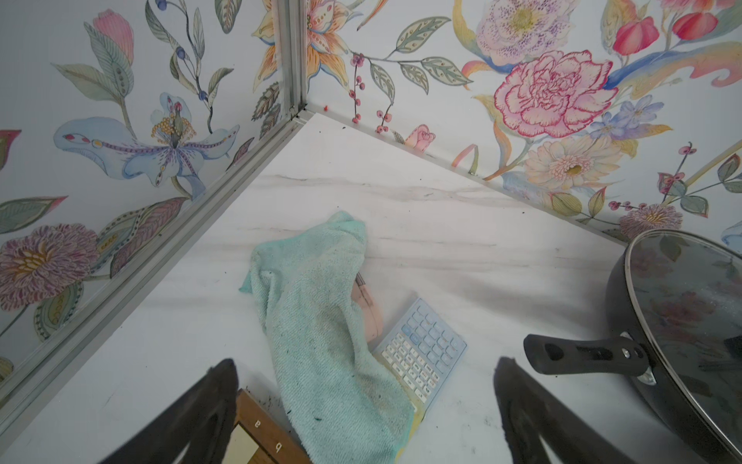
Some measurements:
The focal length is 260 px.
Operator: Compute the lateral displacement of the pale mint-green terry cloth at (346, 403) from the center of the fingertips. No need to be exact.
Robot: The side offset from the fingertips to the pale mint-green terry cloth at (346, 403) works out to 2 centimetres to the left.
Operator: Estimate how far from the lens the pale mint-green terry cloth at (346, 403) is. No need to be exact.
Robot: The distance between the lens and the pale mint-green terry cloth at (346, 403) is 25 centimetres.
